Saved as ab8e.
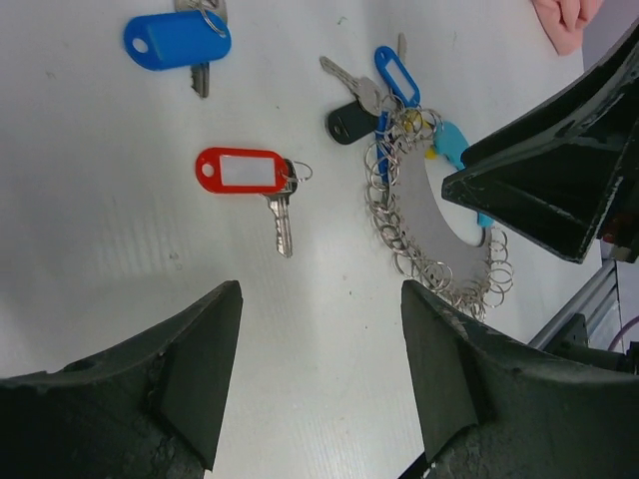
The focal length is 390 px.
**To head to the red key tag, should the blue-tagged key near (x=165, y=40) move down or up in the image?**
down

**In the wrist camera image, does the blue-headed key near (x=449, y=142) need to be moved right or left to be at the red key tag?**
left

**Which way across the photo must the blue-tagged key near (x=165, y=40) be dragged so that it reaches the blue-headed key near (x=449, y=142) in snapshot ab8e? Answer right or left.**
right

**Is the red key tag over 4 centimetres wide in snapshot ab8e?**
nope

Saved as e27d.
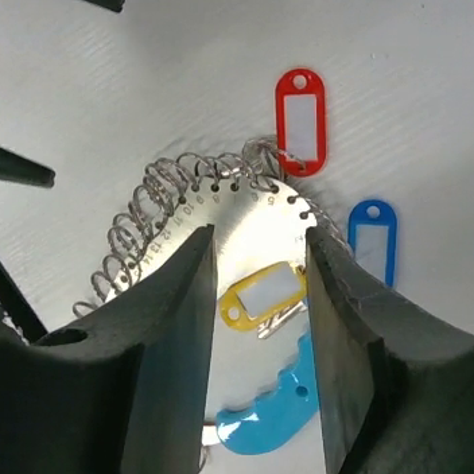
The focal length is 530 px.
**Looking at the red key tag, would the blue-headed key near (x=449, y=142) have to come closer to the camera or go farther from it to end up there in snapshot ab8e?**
closer

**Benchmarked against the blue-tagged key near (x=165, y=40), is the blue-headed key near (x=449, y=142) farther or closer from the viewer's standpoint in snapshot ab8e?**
farther

